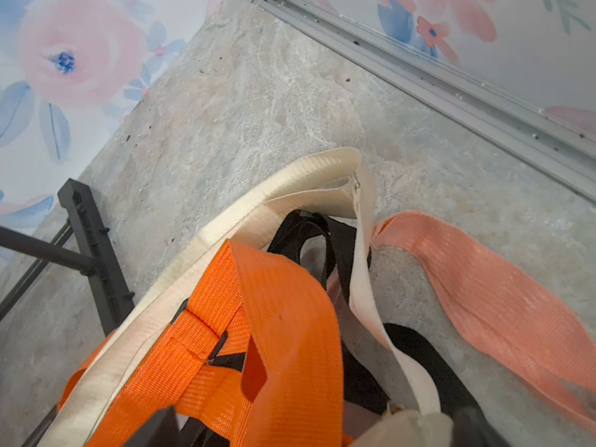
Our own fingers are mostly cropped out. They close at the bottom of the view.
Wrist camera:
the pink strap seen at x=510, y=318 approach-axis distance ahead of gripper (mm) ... 99
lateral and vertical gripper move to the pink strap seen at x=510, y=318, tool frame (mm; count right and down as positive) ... (+106, +48)
